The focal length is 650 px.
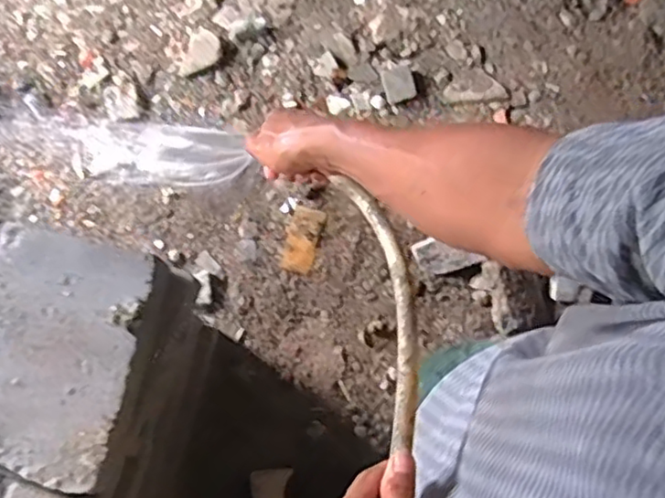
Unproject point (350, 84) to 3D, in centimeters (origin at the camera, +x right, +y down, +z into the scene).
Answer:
(4.0, -35.4, 141.8)

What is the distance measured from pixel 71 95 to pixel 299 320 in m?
0.68

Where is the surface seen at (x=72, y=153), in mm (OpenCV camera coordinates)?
(-539, -196, 1374)

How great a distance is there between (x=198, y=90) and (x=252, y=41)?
159 millimetres

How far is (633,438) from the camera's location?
0.24 metres

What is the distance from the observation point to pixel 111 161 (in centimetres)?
136.1

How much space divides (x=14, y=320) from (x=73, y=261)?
97 mm

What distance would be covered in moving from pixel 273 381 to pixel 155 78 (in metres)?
0.69

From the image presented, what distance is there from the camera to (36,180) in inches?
53.54

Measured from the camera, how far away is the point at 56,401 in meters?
0.78

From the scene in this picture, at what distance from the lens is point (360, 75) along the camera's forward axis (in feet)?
4.66

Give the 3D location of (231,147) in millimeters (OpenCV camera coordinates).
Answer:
(-107, -107, 699)

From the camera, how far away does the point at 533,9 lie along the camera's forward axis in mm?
1434

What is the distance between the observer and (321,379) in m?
1.28

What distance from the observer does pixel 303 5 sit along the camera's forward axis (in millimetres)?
1451

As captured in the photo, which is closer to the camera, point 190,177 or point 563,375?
point 563,375

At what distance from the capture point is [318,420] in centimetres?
126.4

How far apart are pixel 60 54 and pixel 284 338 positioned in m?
0.78

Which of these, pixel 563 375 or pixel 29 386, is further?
pixel 29 386

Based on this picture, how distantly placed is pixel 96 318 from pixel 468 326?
0.75 m
